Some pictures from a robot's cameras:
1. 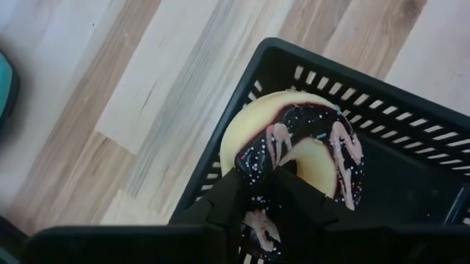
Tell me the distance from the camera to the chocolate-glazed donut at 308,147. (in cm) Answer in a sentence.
The camera is 10.9 cm from the chocolate-glazed donut at 308,147.
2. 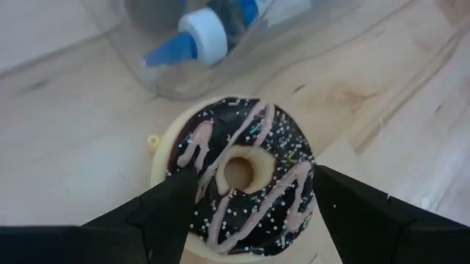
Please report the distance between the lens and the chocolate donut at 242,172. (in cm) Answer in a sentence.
I'd say 11.6 cm.
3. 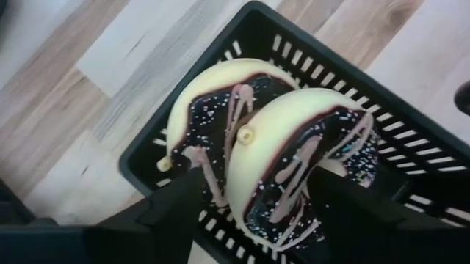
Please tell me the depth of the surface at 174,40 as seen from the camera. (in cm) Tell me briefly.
Approximately 18.4 cm.
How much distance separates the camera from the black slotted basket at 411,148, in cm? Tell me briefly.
12.3 cm, roughly.
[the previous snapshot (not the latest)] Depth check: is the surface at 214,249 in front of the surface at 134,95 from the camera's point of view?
yes
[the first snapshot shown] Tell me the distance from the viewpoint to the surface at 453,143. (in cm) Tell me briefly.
Estimated at 11.3 cm.
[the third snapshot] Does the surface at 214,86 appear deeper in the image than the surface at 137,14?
no
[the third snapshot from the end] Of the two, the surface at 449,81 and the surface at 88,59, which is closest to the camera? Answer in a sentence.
The surface at 449,81 is closer.
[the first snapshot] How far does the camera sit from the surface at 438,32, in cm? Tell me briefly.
Approximately 15.4 cm.
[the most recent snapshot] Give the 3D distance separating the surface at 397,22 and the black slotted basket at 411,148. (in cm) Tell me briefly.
roughly 10.2 cm
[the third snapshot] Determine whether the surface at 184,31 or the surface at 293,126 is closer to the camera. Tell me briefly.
Going with the surface at 293,126.
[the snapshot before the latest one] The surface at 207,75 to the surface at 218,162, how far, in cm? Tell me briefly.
Approximately 6.4 cm.
